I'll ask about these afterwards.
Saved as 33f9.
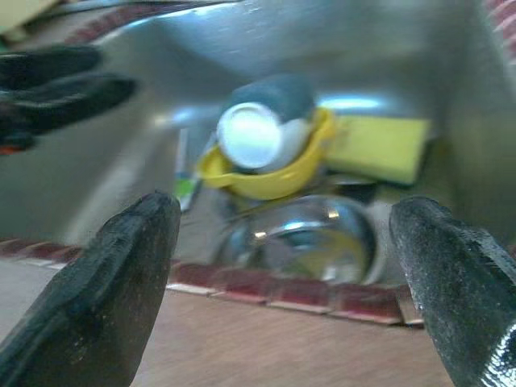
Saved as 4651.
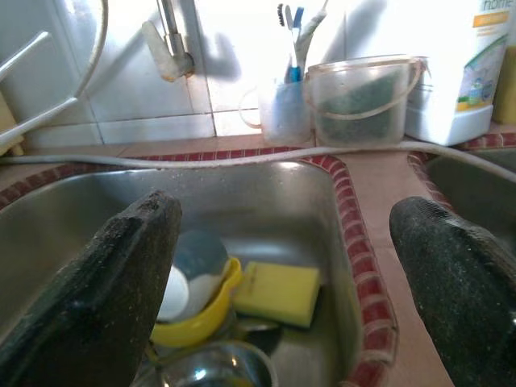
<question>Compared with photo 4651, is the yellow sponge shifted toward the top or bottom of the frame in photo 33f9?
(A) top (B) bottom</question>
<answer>(A)</answer>
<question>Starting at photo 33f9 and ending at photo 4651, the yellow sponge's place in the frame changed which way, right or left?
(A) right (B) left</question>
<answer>(B)</answer>
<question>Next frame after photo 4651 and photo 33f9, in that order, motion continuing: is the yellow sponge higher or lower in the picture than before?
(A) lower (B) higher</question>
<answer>(B)</answer>
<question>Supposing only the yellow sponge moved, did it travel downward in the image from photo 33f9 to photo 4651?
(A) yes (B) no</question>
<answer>(A)</answer>
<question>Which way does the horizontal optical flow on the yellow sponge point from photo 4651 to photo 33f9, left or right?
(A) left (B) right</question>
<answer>(B)</answer>
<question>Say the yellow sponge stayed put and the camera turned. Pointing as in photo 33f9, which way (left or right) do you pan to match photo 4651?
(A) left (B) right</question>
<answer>(B)</answer>
